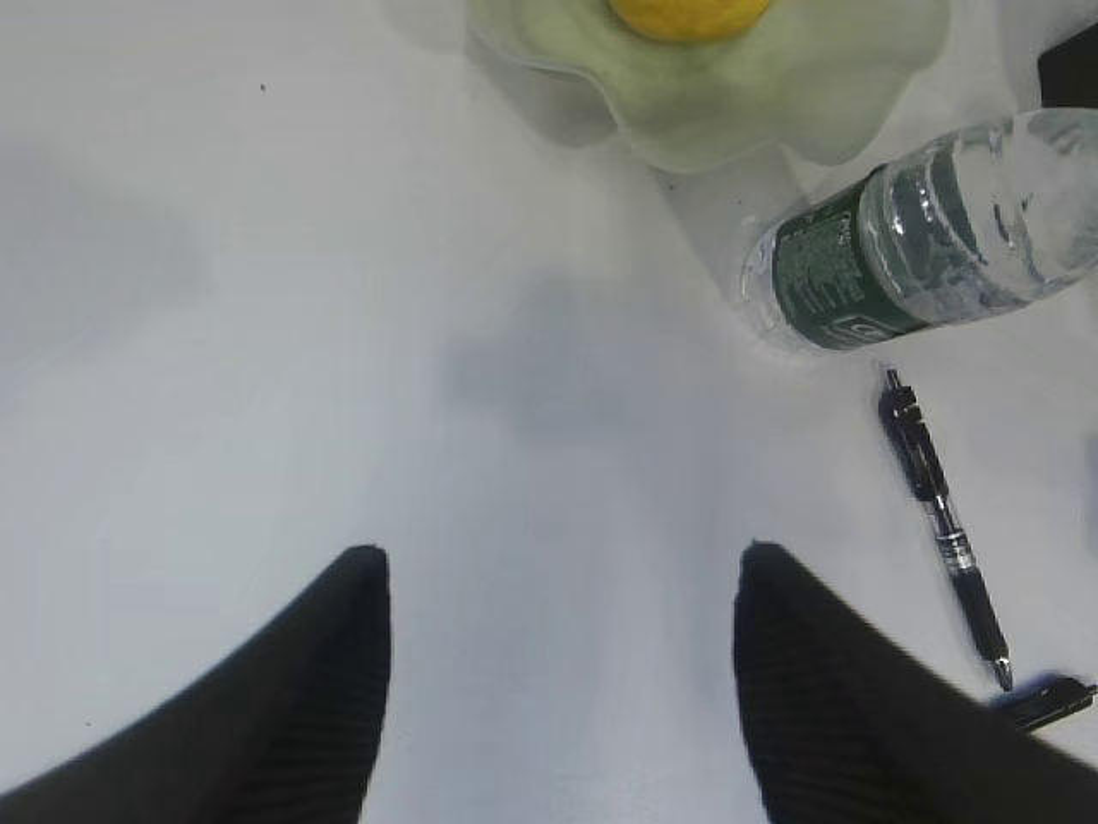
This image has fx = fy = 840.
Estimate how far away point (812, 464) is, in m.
0.358
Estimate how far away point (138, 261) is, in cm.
28.4
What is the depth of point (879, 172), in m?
0.290
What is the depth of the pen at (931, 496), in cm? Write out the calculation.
Actual size ≈ 14.6 cm
Endpoints: (886, 376), (1005, 691)
Size in the image = √((1005 - 886)² + (691 - 376)²) = 337 px
Distance = focal length × actual size / size in the image = 840 × 14.6 / 337 = 36.4 cm
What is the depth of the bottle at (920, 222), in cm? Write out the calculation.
Actual size ≈ 5.6 cm
Endpoints: (903, 158), (949, 324)
Size in the image = √((949 - 903)² + (324 - 158)²) = 172 px
Distance = focal length × actual size / size in the image = 840 × 5.6 / 172 = 27.3 cm
